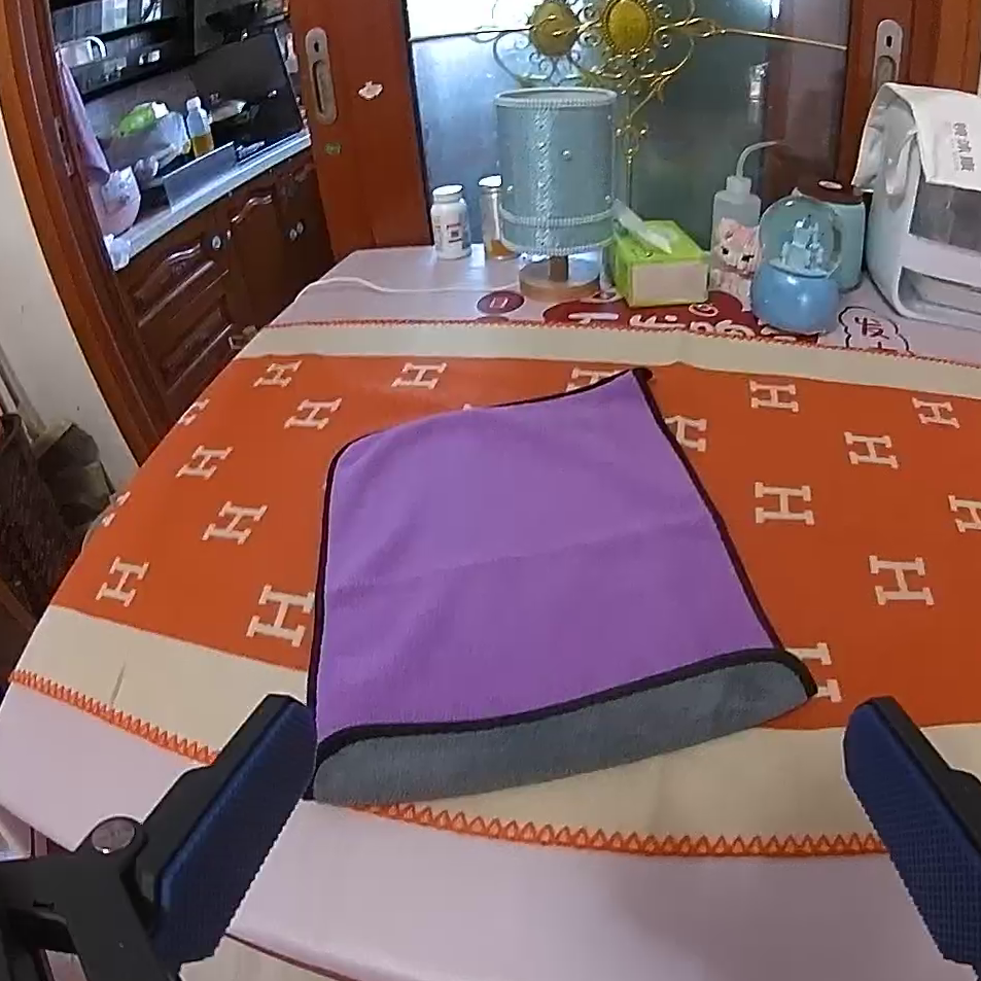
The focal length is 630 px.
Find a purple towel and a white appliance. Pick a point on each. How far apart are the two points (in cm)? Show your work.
Purple towel: pixel (516, 547), depth ~ 44.1 cm
White appliance: pixel (973, 229), depth ~ 59.4 cm
Difference across the image ~ 64.3 cm
Depth difference = 59.4 - 44.1 = 15.3 cm
Distance = sqrt(difference across the image**2 + depth difference**2) = sqrt(64.3**2 + 15.3**2) = 66.1 cm
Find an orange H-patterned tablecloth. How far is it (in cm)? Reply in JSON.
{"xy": [936, 537], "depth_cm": 44.0}
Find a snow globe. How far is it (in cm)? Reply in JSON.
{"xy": [798, 270], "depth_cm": 61.7}
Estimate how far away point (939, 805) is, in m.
0.074
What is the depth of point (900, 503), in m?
0.468
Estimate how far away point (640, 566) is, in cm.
42.6
